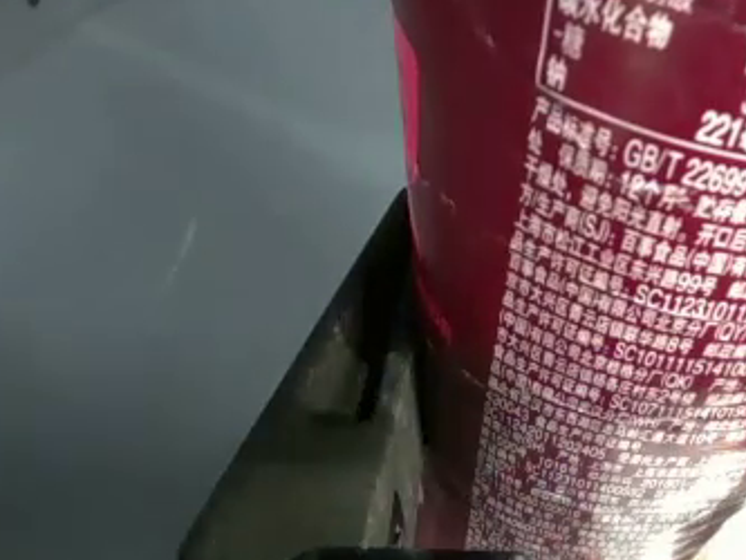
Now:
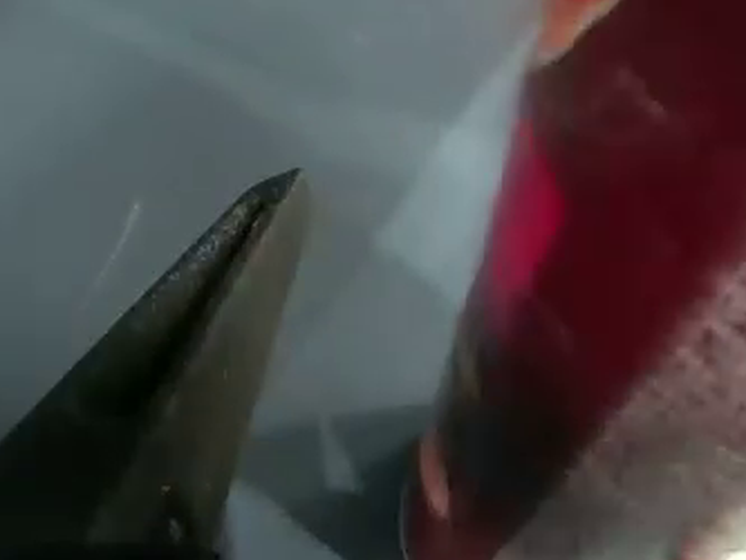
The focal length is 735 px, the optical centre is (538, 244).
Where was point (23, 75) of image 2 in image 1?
[99, 113]
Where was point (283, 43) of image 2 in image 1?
[316, 84]
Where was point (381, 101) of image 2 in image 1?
[400, 134]
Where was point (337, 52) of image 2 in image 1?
[362, 91]
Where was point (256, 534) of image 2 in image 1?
hidden
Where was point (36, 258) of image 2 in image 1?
[113, 266]
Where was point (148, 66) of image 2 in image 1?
[202, 104]
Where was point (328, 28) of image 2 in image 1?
[354, 70]
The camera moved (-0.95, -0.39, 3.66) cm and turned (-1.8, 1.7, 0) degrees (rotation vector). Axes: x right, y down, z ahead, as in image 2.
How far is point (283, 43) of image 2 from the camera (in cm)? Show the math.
Match in image 1: (316, 84)
Lens distortion: small
Without the rotation = (316, 84) rotated by (1.8, -1.7, 0) degrees = (290, 58)
Shift in y = 58 - 43 = 15 px
Pixels from centre = 58 - 244 = -186 px
Depth = (focal length × move down - pixels from centre × move ahead) / shift = (735 × (-0.39) - (-186) × 3.66) / 15 = (-286.65 - (-680.76)) / 15 = 394.11 / 15 = 26.3 cm
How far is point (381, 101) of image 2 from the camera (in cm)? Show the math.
Match in image 1: (400, 134)
Lens distortion: small
Without the rotation = (400, 134) rotated by (1.8, -1.7, 0) degrees = (377, 110)
Shift in y = 110 - 101 = 9 px, too small to triangulate
Estimated depth ≈ 25.5 cm
